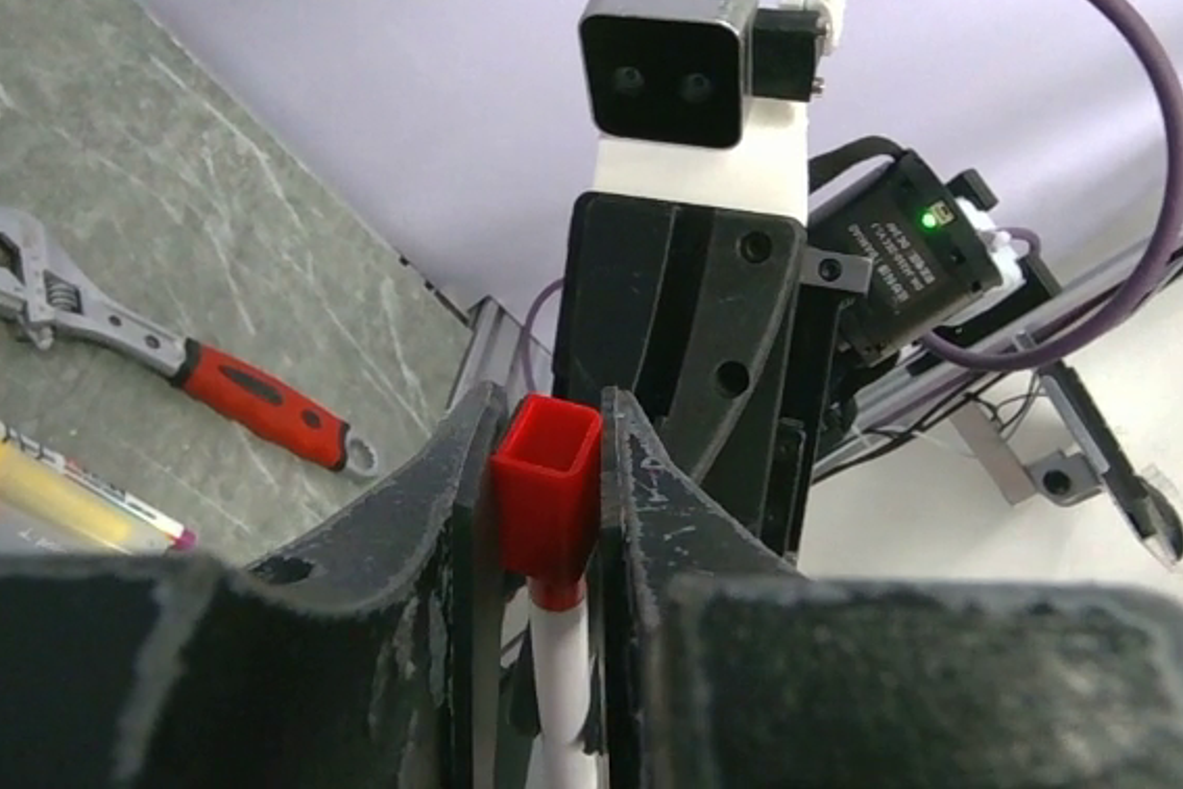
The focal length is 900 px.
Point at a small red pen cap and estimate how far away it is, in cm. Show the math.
Position in the image: (545, 458)
Edge pixels: (541, 606), (546, 397)
Apparent span = sqrt((546 - 541)**2 + (606 - 397)**2) = 209 px
Real span ~ 2.9 cm
Distance from the camera = focal length * real span / apparent span = 900 * 2.9 / 209 = 12.5 cm
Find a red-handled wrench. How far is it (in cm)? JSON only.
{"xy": [36, 291], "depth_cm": 41.2}
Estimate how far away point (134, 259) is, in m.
0.49
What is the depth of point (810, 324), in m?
0.24
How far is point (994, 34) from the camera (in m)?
0.70
